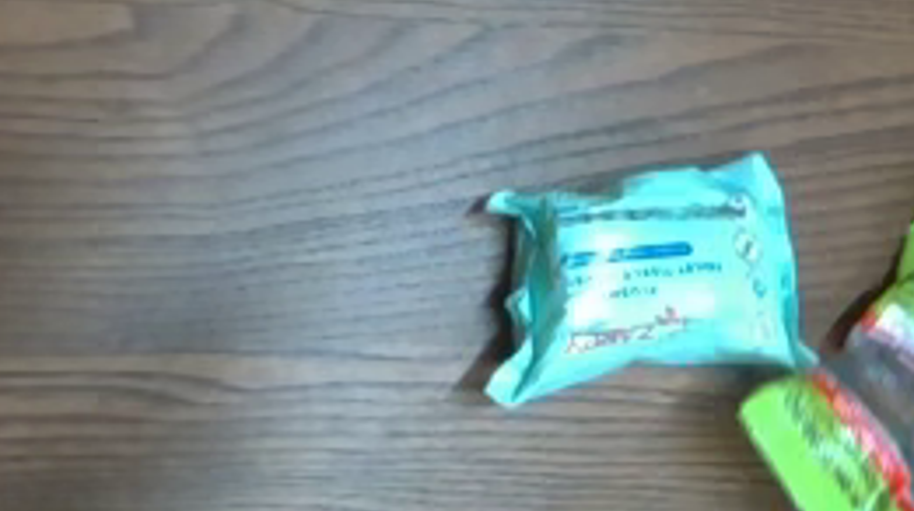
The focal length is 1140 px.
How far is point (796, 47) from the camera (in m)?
0.469
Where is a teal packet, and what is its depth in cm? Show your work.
Position in the image: (656, 281)
Edges: (507, 295), (792, 259)
Apparent size = sqrt((792 - 507)^2 + (295 - 259)^2) = 287 px
Real size ≈ 10.5 cm
Depth = focal length * real size / apparent size = 1140 * 10.5 / 287 = 41.7 cm
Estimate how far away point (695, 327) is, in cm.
39.1
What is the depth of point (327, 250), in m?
0.412
